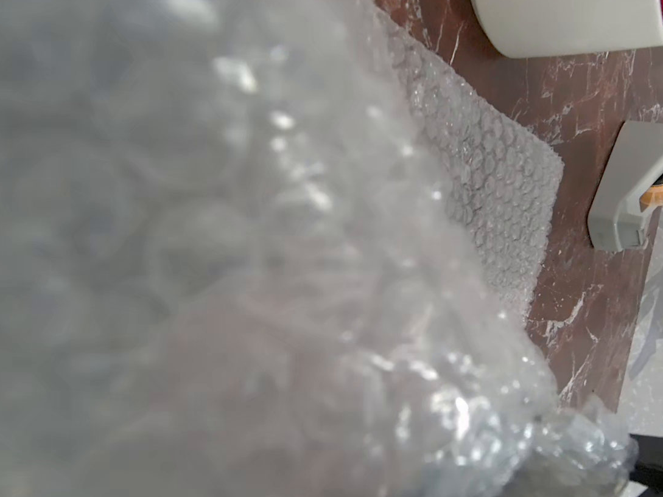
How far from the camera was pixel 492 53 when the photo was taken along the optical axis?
203 mm

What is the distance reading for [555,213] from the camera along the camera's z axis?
0.938 feet

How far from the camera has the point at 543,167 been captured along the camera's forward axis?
0.851 feet

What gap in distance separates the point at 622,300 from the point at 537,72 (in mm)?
369

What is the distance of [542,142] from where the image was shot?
0.254 metres

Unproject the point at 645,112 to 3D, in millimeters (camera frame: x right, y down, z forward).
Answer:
(343, -140, 386)

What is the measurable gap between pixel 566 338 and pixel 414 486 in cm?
33.6

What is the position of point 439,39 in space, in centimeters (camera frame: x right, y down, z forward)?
(4.9, -8.8, 17.8)

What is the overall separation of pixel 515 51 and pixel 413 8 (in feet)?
0.211

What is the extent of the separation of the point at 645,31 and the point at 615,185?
0.226 meters

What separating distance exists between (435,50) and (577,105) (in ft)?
0.564

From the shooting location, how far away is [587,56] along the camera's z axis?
274mm

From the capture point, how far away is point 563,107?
26.4cm

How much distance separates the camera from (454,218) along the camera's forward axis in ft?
0.663

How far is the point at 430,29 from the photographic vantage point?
17.4cm

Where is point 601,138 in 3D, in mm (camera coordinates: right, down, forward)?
(239, -92, 320)

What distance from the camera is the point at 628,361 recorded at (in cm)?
53.4

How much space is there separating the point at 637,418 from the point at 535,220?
21.57 inches
